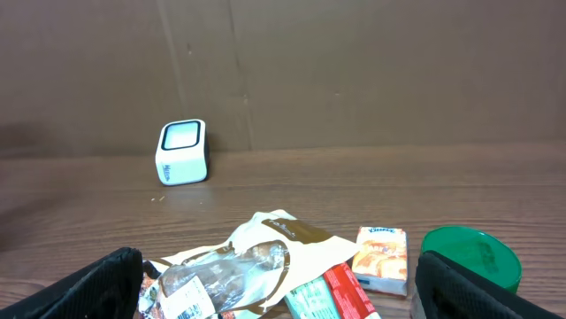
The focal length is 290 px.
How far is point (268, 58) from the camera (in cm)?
56.7
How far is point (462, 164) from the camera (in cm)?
50.3
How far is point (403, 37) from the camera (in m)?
0.516
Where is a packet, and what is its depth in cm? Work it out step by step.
Position in the image: (380, 260)
Opposite edges: (353, 259), (406, 262)
Size in pixels = sqrt((406 - 353)**2 + (262 - 259)**2) = 53 px
Real size ~ 5.2 cm
Distance = focal length * real size / size in pixels = 290 * 5.2 / 53 = 28.5 cm
